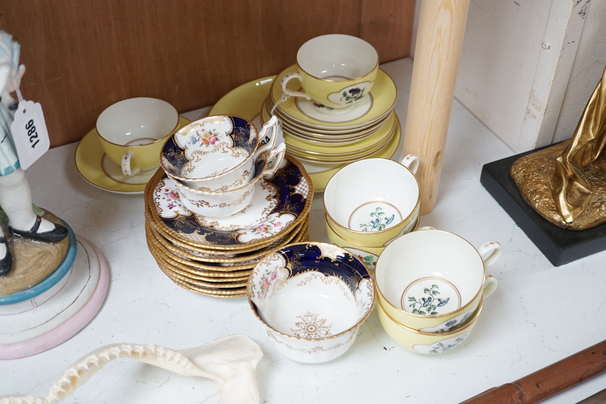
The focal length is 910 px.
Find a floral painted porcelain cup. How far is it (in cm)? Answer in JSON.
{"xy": [311, 300], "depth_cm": 74.6}
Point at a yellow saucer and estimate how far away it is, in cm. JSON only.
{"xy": [371, 114], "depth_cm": 86.0}
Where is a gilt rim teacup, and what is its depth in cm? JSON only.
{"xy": [433, 277], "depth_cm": 76.1}
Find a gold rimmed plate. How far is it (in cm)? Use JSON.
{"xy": [242, 224], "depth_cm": 76.0}
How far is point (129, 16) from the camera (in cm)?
86.7
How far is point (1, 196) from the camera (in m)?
0.72
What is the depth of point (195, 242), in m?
0.73
